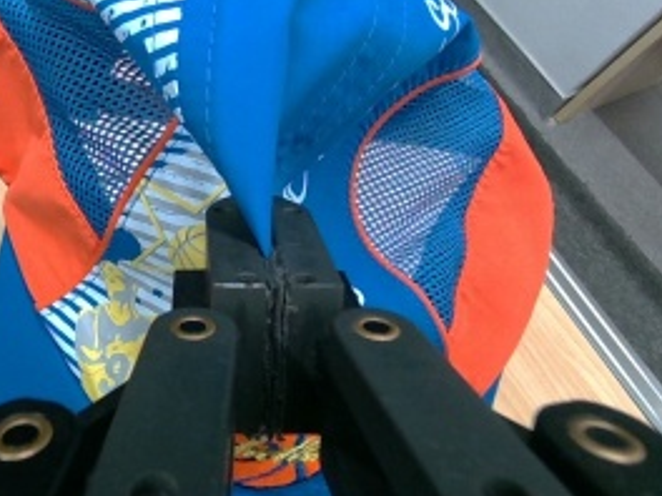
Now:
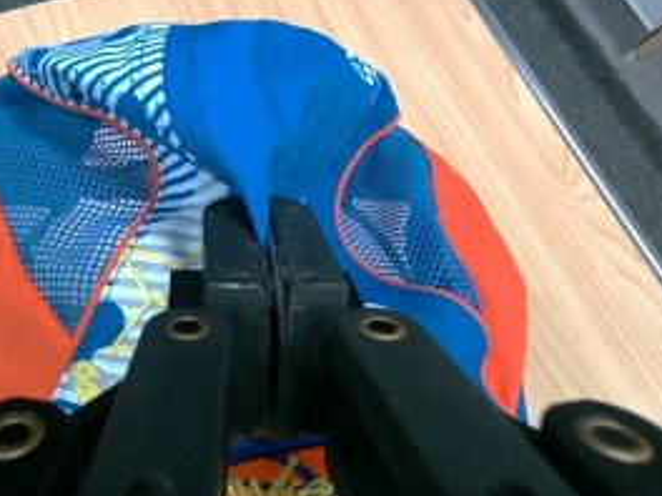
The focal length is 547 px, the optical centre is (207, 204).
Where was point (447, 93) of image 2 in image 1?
hidden
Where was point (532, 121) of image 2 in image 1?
hidden
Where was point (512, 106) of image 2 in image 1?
hidden
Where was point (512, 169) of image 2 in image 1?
hidden
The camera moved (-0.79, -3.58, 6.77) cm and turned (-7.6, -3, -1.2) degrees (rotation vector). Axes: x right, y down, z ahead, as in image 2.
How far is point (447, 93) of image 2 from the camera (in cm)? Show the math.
Match in image 1: hidden, so can't triangulate
Depth by eye ~ 45.2 cm
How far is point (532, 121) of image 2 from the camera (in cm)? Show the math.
Match in image 1: hidden, so can't triangulate
Depth by eye ~ 45.1 cm
